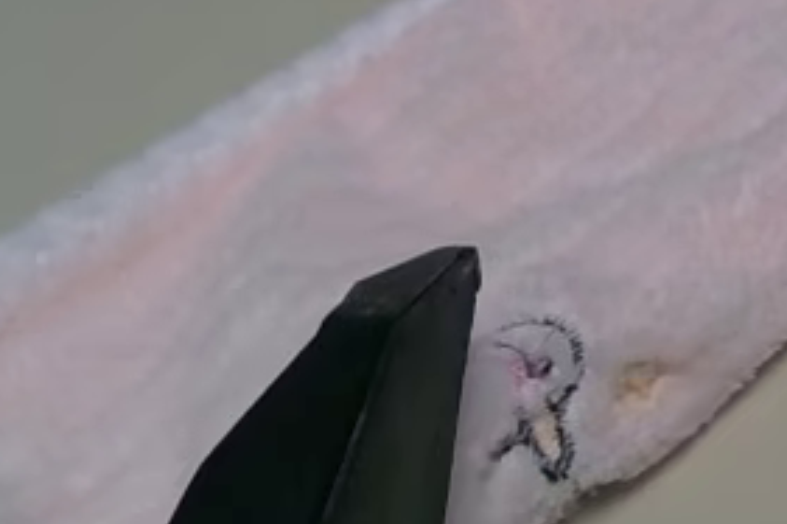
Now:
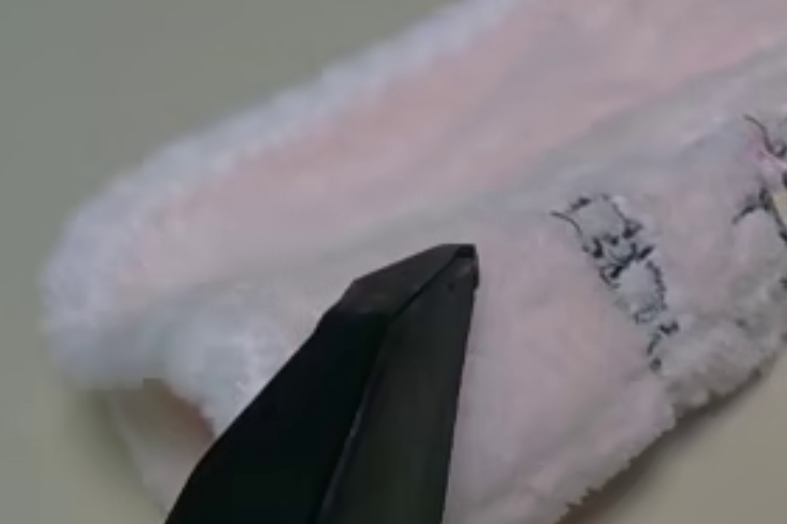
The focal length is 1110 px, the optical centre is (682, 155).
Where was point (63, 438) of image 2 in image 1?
out of view
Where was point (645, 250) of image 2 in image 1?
hidden
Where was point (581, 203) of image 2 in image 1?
hidden
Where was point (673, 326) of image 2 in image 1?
out of view
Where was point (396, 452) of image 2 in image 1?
on the gripper
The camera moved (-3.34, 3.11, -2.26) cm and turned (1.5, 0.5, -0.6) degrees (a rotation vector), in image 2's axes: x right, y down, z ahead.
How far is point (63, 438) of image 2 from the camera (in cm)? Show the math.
In image 1: out of view, so can't triangulate
Depth ≈ 16.0 cm
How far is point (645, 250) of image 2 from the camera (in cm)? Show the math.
In image 1: hidden, so can't triangulate
Depth ≈ 14.3 cm
